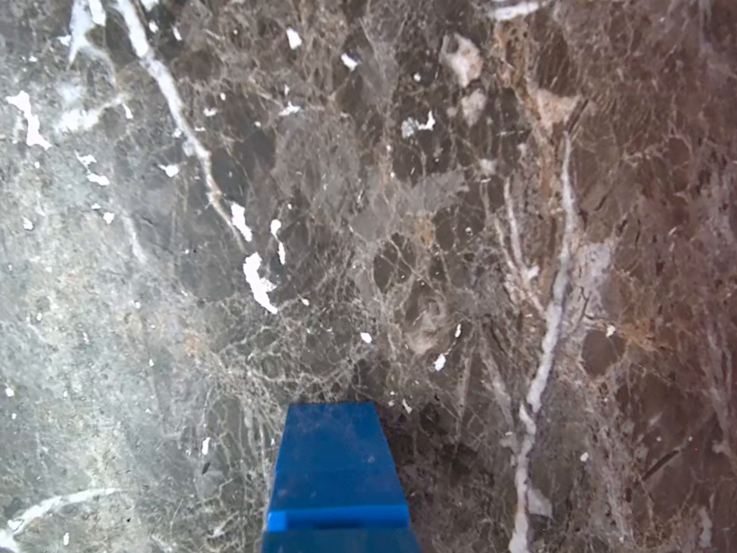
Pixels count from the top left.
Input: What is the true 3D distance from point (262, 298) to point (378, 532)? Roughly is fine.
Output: about 10cm
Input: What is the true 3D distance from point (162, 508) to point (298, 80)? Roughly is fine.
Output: about 15cm
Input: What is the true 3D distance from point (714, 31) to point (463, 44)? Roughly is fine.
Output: about 9cm
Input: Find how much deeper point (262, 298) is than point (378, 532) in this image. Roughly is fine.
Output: about 8cm
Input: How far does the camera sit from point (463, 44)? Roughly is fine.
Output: about 18cm
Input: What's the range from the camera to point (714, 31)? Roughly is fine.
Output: about 19cm
